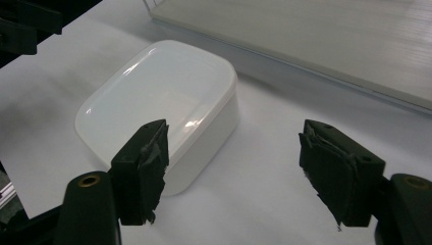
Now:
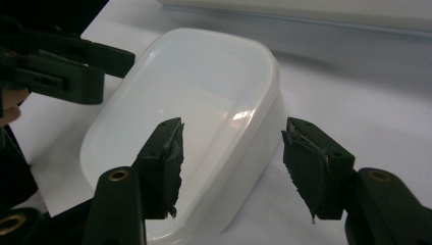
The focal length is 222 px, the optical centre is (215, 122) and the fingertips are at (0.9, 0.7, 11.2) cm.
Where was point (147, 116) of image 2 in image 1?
[133, 102]
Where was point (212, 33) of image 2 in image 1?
[194, 48]
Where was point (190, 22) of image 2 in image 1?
[175, 37]
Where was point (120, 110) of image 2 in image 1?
[112, 93]
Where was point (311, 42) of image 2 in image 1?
[263, 70]
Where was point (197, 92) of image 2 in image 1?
[174, 90]
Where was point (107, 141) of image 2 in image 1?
[100, 114]
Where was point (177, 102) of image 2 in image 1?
[158, 95]
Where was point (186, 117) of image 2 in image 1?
[163, 108]
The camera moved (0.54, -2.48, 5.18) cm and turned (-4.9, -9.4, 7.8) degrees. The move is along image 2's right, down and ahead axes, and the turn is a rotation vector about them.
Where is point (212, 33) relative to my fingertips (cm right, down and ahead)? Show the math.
Match in image 1: (194, 48)
Lens distortion: small
Corrected for the turn = (194, 48) rotated by (4.9, 9.4, -7.8) degrees = (219, 28)
Disparity in x = 219 - 212 = 7 px, too small to triangulate
Estimated depth ≈ 14.5 cm
Right of the camera = (x - centre x) · depth / focal length = (212 - 215) · 14.5 / 222 = -0.2 cm
Down from the camera = (y - centre y) · depth / focal length = (33 - 122) · 14.5 / 222 = -5.8 cm
Offset = (right, down, depth) - fingertips = (-0.2, -5.8, 14.5) - (0.9, 0.7, 11.2) = (-1.1, -6.5, 3.3) cm
Would the fingertips close on that exact spot? no
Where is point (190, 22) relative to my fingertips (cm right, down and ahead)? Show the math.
Match in image 1: (175, 37)
Lens distortion: small
Corrected for the turn = (175, 37) rotated by (4.9, 9.4, -7.8) degrees = (198, 20)
Disparity in x = 198 - 190 = 8 px, too small to triangulate
Estimated depth ≈ 27.4 cm
Right of the camera = (x - centre x) · depth / focal length = (190 - 215) · 27.4 / 222 = -3.1 cm
Down from the camera = (y - centre y) · depth / focal length = (22 - 122) · 27.4 / 222 = -12.3 cm
Offset = (right, down, depth) - fingertips = (-3.1, -12.3, 27.4) - (0.9, 0.7, 11.2) = (-4.0, -13.0, 16.2) cm
Would the fingertips close on that exact spot? no
